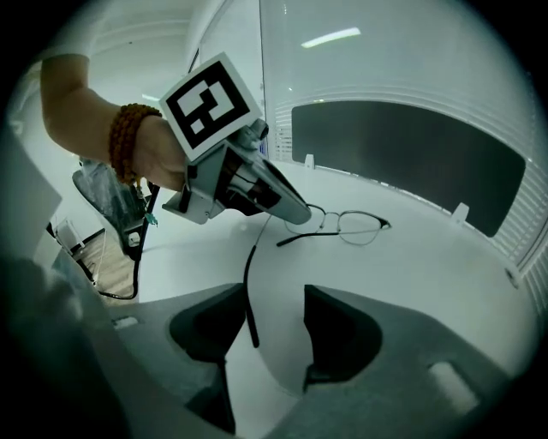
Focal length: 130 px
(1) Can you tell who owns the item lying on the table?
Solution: No, I can't tell who owns it.
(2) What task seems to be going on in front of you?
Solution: Handling a pair of glasses with grippers
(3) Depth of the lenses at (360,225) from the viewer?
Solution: Close to 7.9 inches.
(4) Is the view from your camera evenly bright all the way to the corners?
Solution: No, the middle is bright, but the corners fade to black.
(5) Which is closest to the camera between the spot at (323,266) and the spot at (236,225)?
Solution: The spot at (323,266) is closer to the camera.
